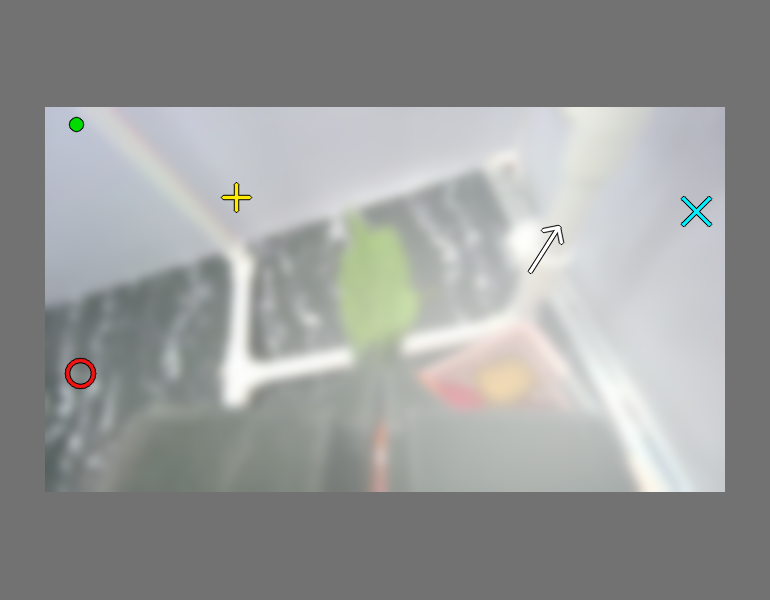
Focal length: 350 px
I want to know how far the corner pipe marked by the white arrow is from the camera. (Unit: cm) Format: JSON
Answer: {"result_cm": 24.7}
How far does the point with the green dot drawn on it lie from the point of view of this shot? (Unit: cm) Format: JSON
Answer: {"result_cm": 37.9}
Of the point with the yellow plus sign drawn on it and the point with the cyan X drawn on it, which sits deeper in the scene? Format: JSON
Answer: {"result": "point with the yellow plus sign drawn on it"}
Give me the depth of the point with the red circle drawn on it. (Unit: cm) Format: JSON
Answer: {"result_cm": 52.9}
